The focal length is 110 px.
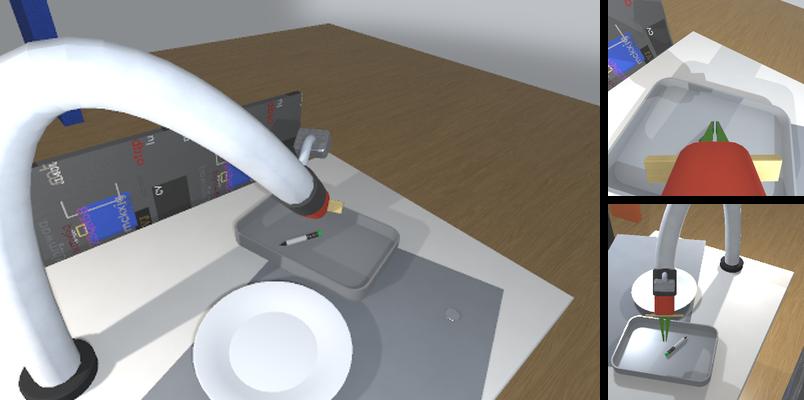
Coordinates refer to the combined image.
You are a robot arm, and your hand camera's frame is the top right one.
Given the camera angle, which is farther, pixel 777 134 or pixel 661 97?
pixel 661 97

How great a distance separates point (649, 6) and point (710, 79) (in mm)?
312

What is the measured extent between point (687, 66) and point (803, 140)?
317mm

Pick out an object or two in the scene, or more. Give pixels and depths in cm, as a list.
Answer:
- tray [686, 123]: 22.0 cm

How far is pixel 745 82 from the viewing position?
0.897 ft

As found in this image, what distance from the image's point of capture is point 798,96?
10.06 inches

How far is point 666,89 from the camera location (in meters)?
0.257

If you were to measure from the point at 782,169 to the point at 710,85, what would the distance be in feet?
0.728

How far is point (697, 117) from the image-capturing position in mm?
225

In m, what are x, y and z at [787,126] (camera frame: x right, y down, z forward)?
(0.159, 0.056, 0.194)

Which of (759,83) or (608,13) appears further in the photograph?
(608,13)

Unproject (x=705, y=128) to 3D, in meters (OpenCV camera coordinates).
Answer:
(0.000, 0.060, 0.214)

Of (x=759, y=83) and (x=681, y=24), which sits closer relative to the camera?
(x=759, y=83)

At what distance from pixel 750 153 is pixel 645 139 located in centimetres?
19.0

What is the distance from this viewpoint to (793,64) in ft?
5.321

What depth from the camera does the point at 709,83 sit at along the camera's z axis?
27.1 cm

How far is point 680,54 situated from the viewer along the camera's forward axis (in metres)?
0.318

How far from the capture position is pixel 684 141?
203 millimetres
